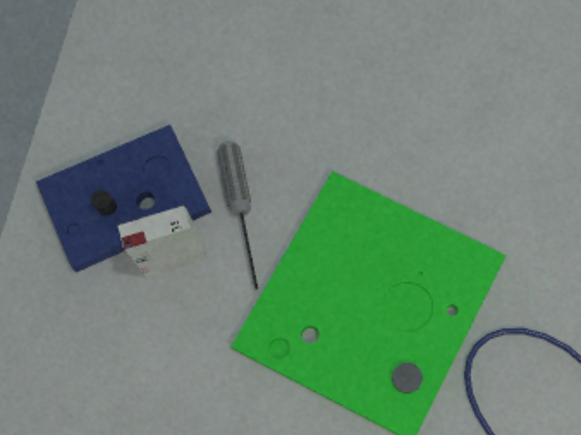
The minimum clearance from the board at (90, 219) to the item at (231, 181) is 17 mm.
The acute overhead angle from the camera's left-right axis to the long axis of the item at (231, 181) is 79°.
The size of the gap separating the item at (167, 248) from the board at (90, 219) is 12 mm.
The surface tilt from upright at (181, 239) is 1°.
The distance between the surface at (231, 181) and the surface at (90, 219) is 139 mm.
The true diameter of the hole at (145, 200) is 18 mm.
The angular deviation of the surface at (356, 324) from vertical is 90°.
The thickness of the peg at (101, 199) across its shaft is 19 mm.
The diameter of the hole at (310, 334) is 17 mm.
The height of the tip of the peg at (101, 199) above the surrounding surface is 20 mm.
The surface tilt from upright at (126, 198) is 89°.
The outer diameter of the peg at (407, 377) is 28 mm.
